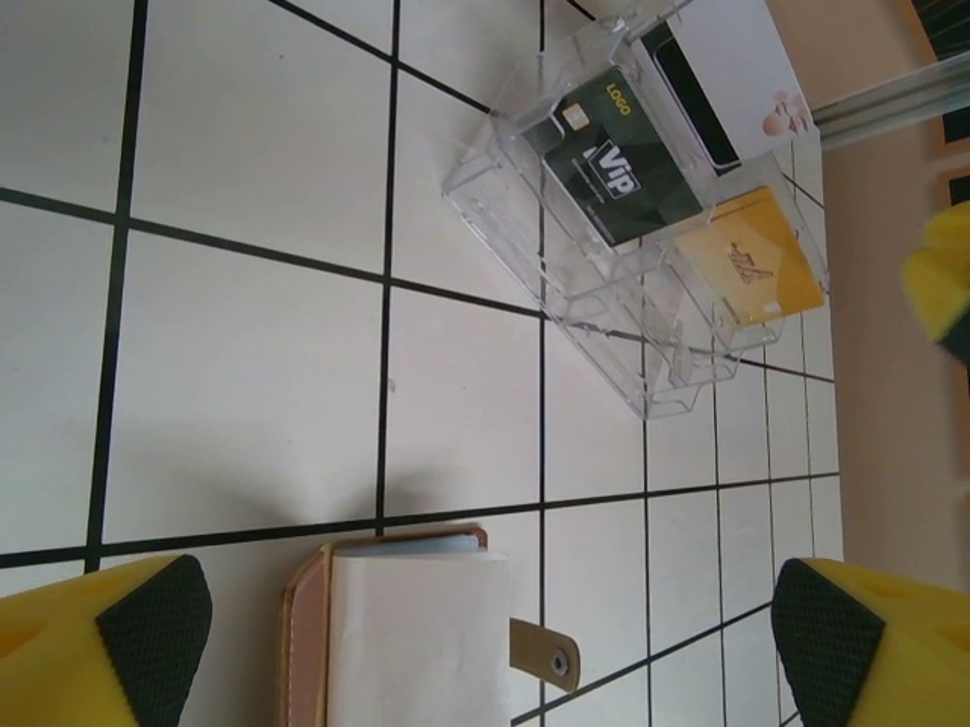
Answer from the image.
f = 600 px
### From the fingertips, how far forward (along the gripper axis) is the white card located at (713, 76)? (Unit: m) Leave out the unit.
0.239

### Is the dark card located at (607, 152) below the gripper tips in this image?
no

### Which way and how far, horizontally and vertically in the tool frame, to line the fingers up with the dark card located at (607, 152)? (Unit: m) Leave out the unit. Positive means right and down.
0.055, -0.038

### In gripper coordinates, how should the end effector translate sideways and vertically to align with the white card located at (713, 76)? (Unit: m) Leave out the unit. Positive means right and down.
0.104, -0.070

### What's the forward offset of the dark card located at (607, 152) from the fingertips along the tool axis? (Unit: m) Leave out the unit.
0.224

